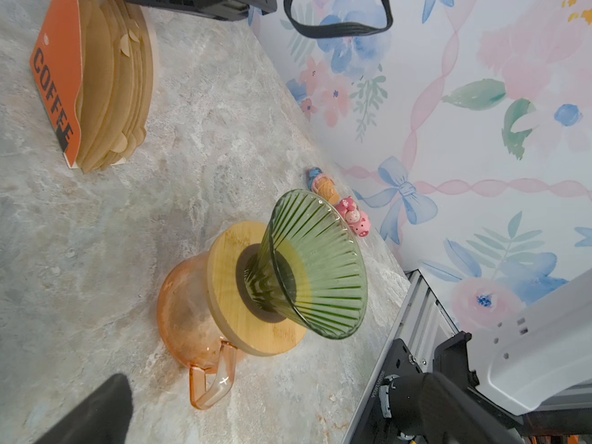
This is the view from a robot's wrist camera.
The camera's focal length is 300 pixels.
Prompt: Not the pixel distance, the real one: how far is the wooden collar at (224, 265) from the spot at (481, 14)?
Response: 21.7 inches

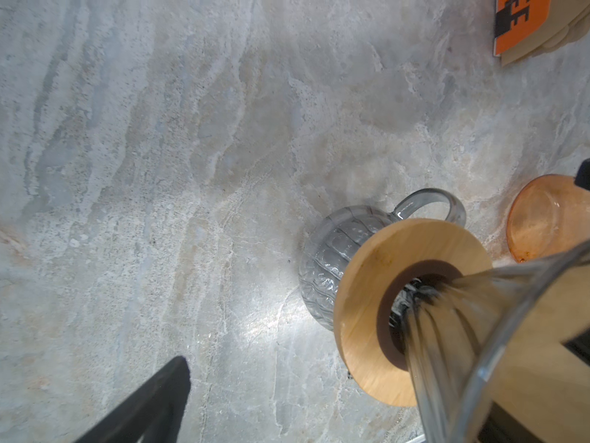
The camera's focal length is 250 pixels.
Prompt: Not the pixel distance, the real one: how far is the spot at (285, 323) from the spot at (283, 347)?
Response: 0.9 inches

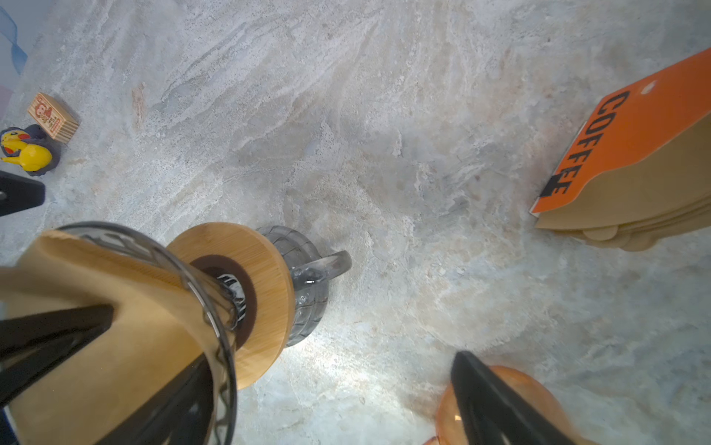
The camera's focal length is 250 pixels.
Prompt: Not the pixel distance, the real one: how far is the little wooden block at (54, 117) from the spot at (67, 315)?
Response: 14.1 inches

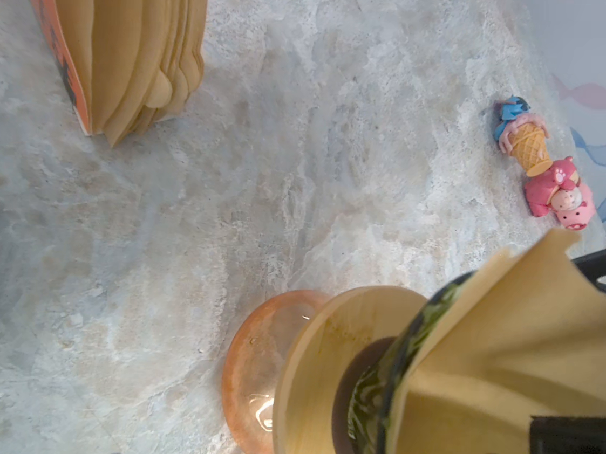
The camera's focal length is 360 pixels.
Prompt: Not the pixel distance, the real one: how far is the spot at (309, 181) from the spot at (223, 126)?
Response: 2.6 inches

